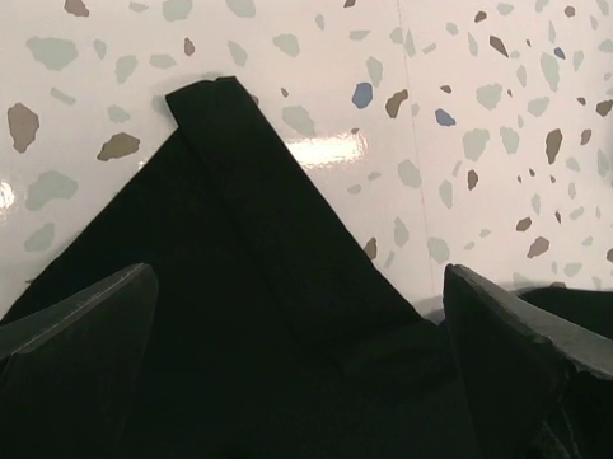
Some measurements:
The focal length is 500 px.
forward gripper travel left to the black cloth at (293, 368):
2.4 cm.
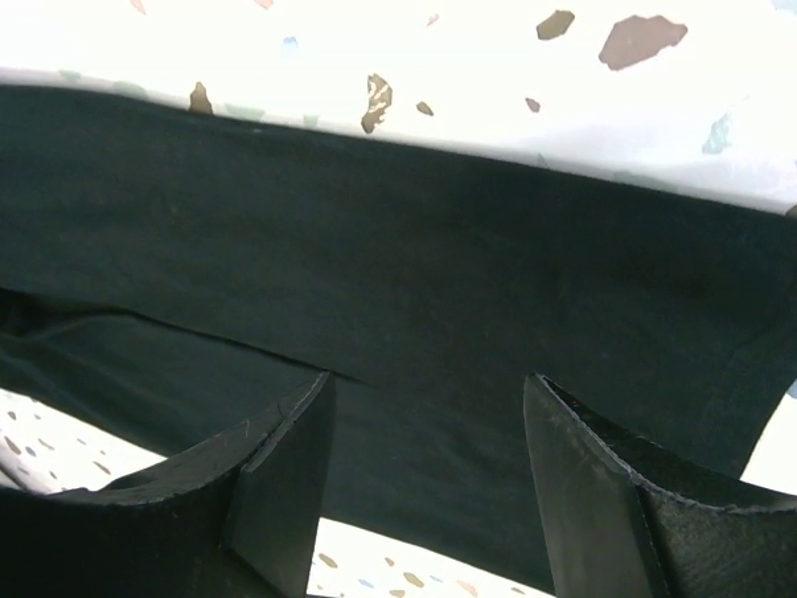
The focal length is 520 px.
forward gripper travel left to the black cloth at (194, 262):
9.5 cm.
